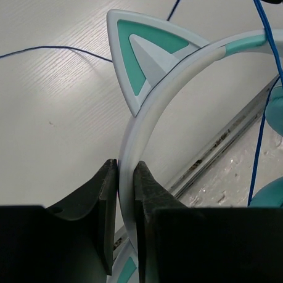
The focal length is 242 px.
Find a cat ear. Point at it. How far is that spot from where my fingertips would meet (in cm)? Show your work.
Where the fingertips would meet: pixel (126, 164), depth ~ 14.9 cm
Cat ear: pixel (143, 55), depth ~ 12.1 cm
Forward = object depth - fingertip depth = 12.1 - 14.9 = -2.8 cm
Right of the fingertips ~ 1.0 cm
Down from the fingertips ~ -5.8 cm
Straight-line distance = sqrt(forward**2 + right**2 + down**2) = sqrt((-2.8)**2 + 1.0**2 + (-5.8)**2) = 6.5 cm
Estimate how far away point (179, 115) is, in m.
0.399
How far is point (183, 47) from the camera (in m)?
0.122
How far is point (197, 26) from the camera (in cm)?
41.2
